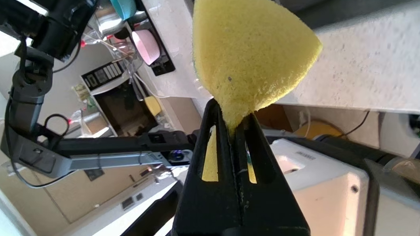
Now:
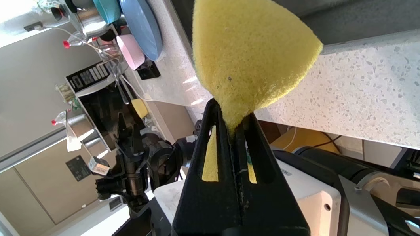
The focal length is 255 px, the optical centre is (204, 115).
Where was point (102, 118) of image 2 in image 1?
[116, 115]
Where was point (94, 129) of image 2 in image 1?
[108, 127]
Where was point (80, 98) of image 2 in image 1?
[94, 97]
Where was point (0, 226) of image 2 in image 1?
[17, 225]
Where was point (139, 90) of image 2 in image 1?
[152, 87]
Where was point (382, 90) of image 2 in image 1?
[409, 57]
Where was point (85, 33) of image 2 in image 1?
[101, 30]
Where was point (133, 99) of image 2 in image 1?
[146, 97]
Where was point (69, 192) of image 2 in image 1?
[83, 192]
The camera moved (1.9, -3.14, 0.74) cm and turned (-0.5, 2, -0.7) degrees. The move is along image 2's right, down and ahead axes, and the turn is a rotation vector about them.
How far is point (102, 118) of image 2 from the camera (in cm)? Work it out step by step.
Match in image 1: (116, 115)
Lens distortion: small
Corrected for the turn = (116, 115) rotated by (0.5, -2, 0.7) degrees = (106, 112)
Disparity in y = 112 - 118 = -6 px, too small to triangulate
Depth ~ 141.4 cm
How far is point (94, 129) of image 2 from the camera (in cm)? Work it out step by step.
Match in image 1: (108, 127)
Lens distortion: small
Corrected for the turn = (108, 127) rotated by (0.5, -2, 0.7) degrees = (98, 124)
Disparity in y = 124 - 129 = -5 px, too small to triangulate
Depth ~ 140.8 cm
